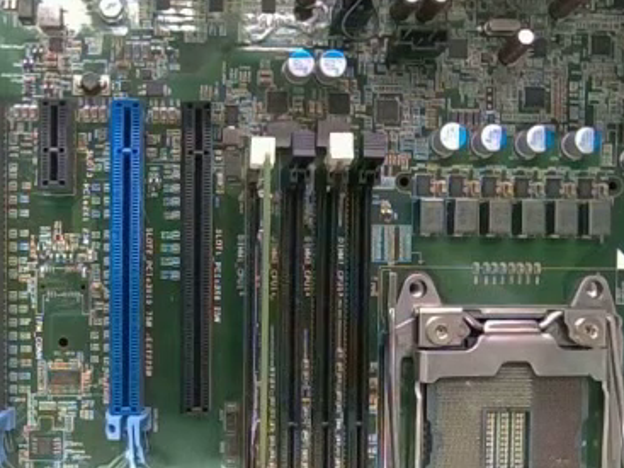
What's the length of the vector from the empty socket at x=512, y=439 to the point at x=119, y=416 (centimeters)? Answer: 11.9 centimeters
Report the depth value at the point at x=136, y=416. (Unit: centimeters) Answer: 18.4 centimeters
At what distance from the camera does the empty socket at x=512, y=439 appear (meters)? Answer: 0.208 meters
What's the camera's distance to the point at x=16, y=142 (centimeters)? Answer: 19.3 centimeters
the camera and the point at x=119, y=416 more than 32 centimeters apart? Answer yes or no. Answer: no
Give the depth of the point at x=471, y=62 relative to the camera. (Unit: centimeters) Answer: 21.8 centimeters
